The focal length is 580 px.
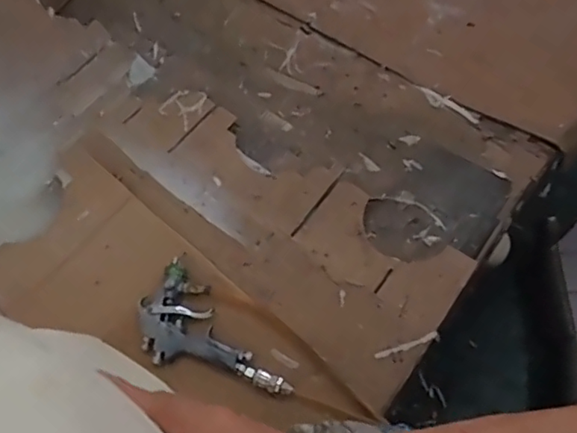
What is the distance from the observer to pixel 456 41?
38.96 inches

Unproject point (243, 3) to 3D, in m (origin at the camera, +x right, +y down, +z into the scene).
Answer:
(-0.084, -0.398, 1.087)

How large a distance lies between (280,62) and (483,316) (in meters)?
0.828

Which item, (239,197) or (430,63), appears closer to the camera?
(239,197)

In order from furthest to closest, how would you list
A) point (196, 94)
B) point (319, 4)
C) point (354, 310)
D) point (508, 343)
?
point (508, 343) > point (319, 4) > point (196, 94) > point (354, 310)

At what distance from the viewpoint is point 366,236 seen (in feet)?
2.715

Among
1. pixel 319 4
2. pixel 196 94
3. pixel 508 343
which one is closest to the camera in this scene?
pixel 196 94

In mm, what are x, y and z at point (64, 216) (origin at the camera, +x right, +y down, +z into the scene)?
(-330, -1, 857)

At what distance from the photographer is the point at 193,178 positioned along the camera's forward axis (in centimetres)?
88.8

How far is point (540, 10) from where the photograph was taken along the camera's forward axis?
1139mm

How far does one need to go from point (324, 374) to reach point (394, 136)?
0.399 metres

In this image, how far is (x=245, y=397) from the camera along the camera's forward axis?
29.24 inches

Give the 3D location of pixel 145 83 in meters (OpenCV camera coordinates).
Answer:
(-0.248, -0.232, 1.012)

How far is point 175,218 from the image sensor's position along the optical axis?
0.854 meters

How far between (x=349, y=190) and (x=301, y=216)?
3.21 inches

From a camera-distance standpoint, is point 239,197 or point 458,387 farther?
point 458,387

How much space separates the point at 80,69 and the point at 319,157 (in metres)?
0.443

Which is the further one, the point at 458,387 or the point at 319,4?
the point at 458,387

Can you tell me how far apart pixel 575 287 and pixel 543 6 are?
637 mm

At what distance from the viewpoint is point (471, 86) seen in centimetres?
103.5

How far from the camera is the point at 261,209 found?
85.9 cm

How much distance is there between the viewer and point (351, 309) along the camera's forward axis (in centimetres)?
78.6

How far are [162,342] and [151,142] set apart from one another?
327 millimetres
